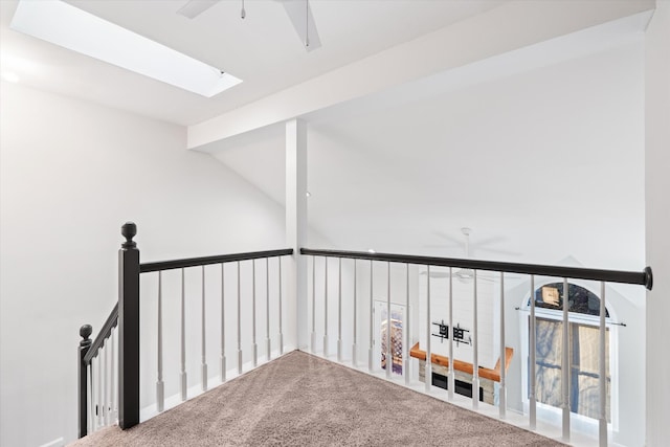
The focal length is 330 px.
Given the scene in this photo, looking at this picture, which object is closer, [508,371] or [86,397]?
[86,397]

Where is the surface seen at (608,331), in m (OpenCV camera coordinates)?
(3.93, 1.55, 4.67)

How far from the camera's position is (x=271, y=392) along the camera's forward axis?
2096 mm

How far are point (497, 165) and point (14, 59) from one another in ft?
13.1

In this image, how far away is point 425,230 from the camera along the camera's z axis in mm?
4594

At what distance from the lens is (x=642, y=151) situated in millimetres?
2381

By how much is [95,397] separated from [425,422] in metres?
2.89

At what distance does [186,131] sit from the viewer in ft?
13.6

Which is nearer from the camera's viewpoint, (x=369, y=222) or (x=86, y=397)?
(x=86, y=397)

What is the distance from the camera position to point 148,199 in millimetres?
3816

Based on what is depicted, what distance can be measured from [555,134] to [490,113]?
0.52 metres

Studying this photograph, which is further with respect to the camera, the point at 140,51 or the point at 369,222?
the point at 369,222

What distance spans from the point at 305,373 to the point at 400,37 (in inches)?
96.1

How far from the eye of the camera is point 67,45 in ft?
7.50

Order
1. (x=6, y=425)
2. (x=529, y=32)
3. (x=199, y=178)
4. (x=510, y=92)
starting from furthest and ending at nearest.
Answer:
(x=199, y=178) → (x=6, y=425) → (x=510, y=92) → (x=529, y=32)

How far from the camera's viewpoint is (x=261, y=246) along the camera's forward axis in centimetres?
521

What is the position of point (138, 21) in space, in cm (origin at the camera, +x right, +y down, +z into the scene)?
(-123, -127, 204)

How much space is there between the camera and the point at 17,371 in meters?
2.90

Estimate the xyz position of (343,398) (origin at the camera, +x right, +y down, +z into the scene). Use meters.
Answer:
(0.06, 1.08, 2.02)

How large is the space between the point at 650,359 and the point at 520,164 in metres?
1.84

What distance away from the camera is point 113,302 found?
3572mm

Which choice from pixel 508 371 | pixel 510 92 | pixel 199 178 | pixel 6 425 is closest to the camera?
pixel 510 92

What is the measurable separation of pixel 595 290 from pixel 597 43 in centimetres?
418
